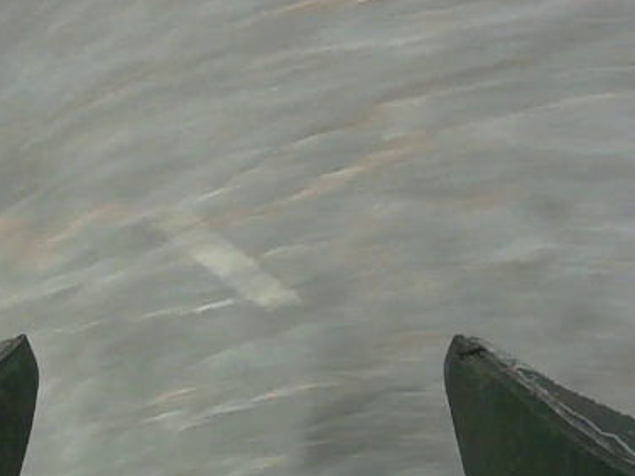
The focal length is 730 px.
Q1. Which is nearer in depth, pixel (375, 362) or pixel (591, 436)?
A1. pixel (591, 436)

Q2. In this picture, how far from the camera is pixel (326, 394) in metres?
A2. 0.260

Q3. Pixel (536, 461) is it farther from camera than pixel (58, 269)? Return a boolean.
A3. false

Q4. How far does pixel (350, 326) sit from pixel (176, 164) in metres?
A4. 0.106

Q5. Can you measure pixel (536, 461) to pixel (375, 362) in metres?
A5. 0.158

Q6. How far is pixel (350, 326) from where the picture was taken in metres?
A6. 0.271

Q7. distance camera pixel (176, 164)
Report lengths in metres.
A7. 0.312

